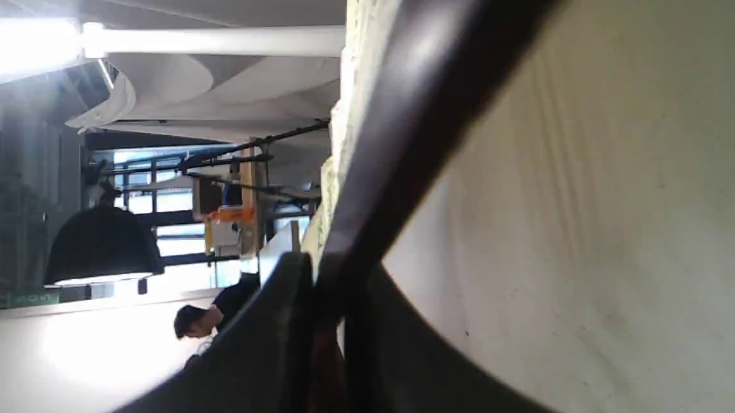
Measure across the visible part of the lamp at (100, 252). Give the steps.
Physical size ≈ 50.2 cm
Opposite edges: (95, 206), (104, 282)
Size in the image = sqrt((104 - 95)^2 + (282 - 206)^2) = 77 px
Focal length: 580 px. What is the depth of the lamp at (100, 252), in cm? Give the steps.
Depth = focal length * physical size / size in the image = 580 * 50.2 / 77 = 378.1 cm
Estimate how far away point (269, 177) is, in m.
3.25
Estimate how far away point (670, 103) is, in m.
0.28
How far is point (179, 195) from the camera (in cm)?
471.6
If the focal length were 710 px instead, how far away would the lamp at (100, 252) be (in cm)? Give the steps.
Depth = focal length * physical size / size in the image = 710 * 50.2 / 77 = 462.9 cm
